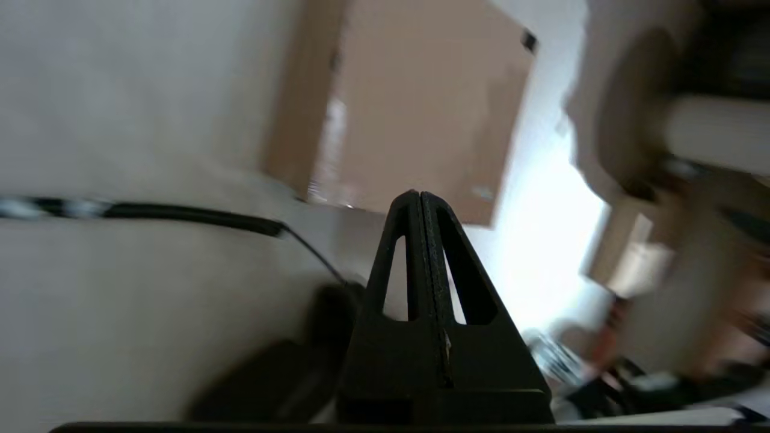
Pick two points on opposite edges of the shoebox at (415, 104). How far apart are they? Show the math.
Actual span ≈ 35.9 cm
Opposite edges: (286, 76), (514, 127)
Span in the image = √((514 - 286)² + (127 - 76)²) = 234 px
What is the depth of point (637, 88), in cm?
105.4
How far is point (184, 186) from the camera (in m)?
0.520
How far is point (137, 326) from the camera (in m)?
0.544
